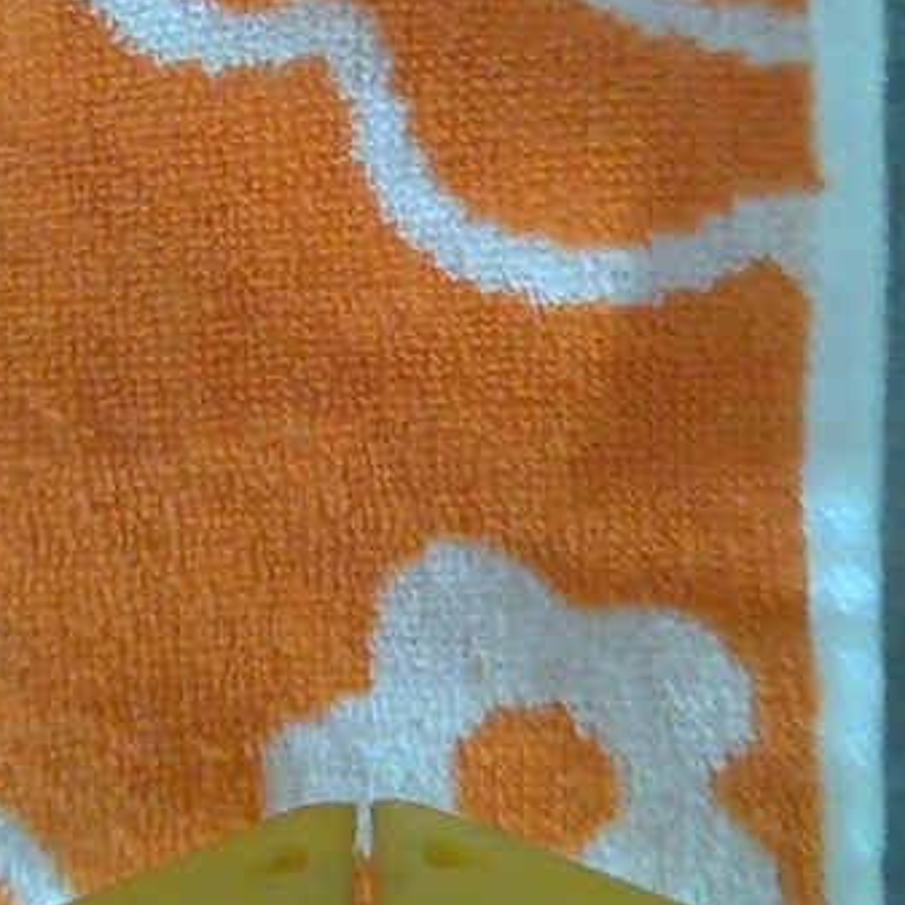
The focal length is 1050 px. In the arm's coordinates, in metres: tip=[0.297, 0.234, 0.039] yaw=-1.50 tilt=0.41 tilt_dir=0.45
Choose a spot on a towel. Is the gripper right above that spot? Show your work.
Towel: at (175, 331)
Where the gripper would land: (393, 775)
Offset right in the picture ≈ -0.023 m
Offset up in the picture ≈ 0.047 m
Picture right, in the arm's axes = (cos(yaw), sin(yaw)) = (cos(-1.50), sin(-1.50)) = (0.071, -0.997)
Picture up, in the arm's axes = (-sin(yaw), cos(yaw)) = (0.997, 0.071)
Move = offset right × picture right + offset up × picture up = -0.023 × (0.071, -0.997) + 0.047 × (0.997, 0.071) = (0.045, 0.026) m
Goal = tip + move = (0.297, 0.234) + (0.045, 0.026) = (0.342, 0.260) m
Length of the move = √(0.045² + 0.026²) = 0.052 m
Lined up (within 0.02 m)? 0.052 ≥ 0.02, so no
